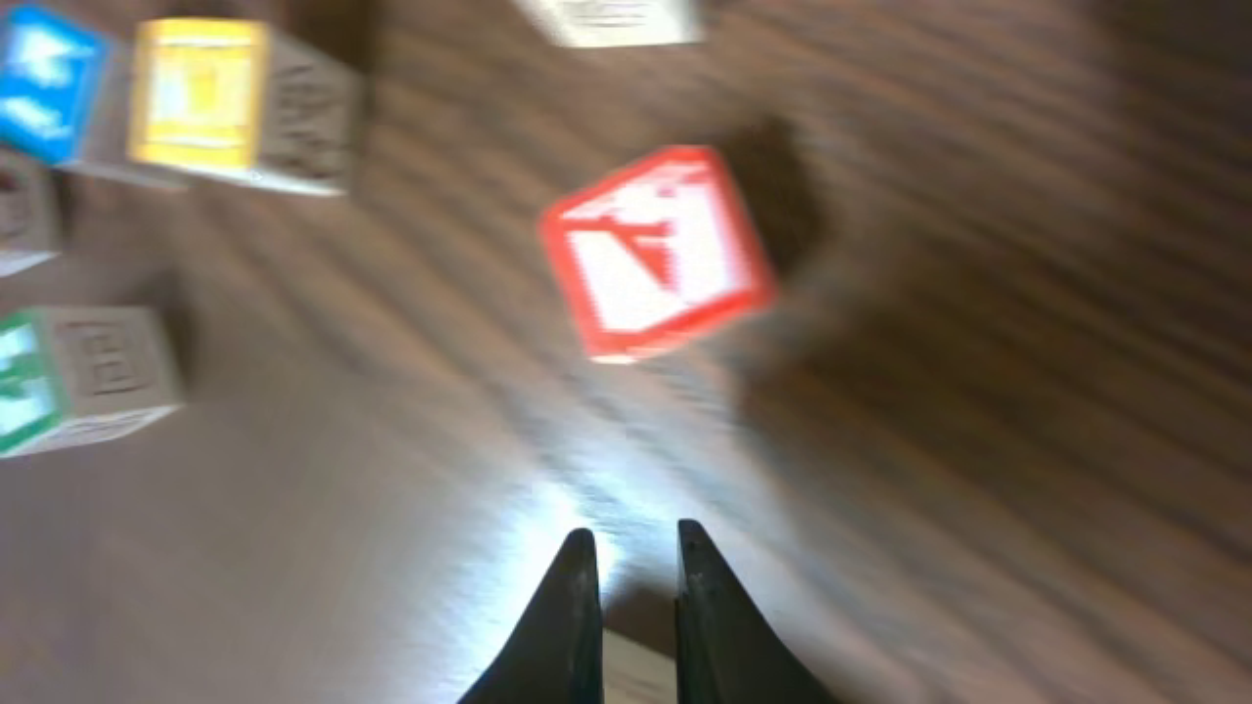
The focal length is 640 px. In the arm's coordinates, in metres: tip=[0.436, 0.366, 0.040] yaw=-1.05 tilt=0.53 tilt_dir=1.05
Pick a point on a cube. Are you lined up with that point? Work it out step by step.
Cube: at (650, 237)
Going straight down, the gripper lands at: (676, 516)
Gap right in the picture ≈ 0.003 m
Gap up in the picture ≈ 0.053 m
Picture right, in the arm's axes = (cos(yaw), sin(yaw)) = (cos(-1.05), sin(-1.05)) = (0.498, -0.867)
Picture up, in the arm's axes = (-sin(yaw), cos(yaw)) = (0.867, 0.498)
Move = gap right × picture right + gap up × picture up = 0.003 × (0.498, -0.867) + 0.053 × (0.867, 0.498) = (0.047, 0.024) m
Goal = tip + move = (0.436, 0.366) + (0.047, 0.024) = (0.483, 0.390) m
Length of the move = √(0.047² + 0.024²) = 0.053 m
Lined up (within 0.02 m)? 0.053 ≥ 0.02, so no
